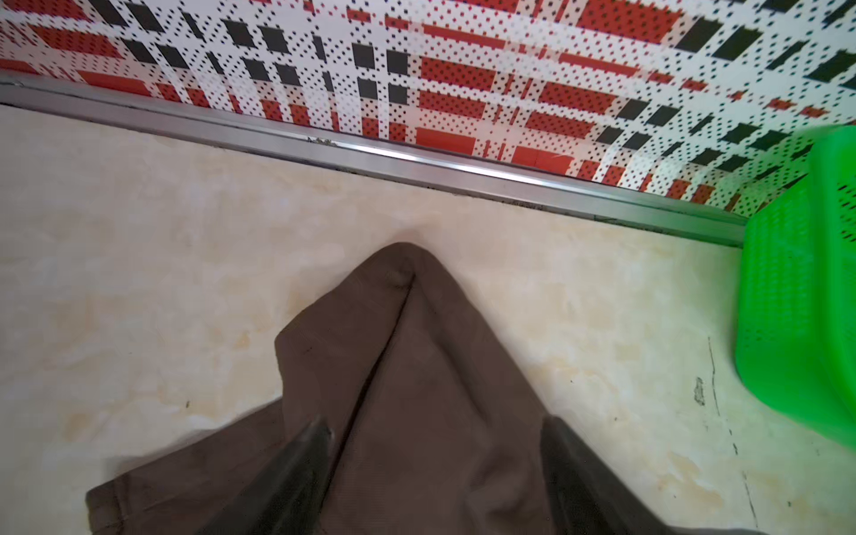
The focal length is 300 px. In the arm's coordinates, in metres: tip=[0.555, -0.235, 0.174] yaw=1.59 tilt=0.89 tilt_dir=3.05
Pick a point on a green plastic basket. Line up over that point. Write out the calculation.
Green plastic basket: at (786, 374)
Where the gripper would land: (408, 417)
Gap right in the image ~ 0.294 m
Gap up in the image ~ 0.026 m
Image right, in the arm's axes = (cos(yaw), sin(yaw)) = (cos(1.59), sin(1.59)) = (-0.019, 1.000)
Image up, in the arm's axes = (-sin(yaw), cos(yaw)) = (-1.000, -0.019)
Move = gap right * image right + gap up * image up = 0.294 * (-0.019, 1.000) + 0.026 * (-1.000, -0.019) = (-0.032, 0.294) m
New position = tip + move = (0.555, -0.235) + (-0.032, 0.294) = (0.523, 0.059) m
Length of the move = sqrt((-0.032)**2 + 0.294**2) = 0.296 m
Lined up already (within 0.02 m)? 0.296 >= 0.02, so no
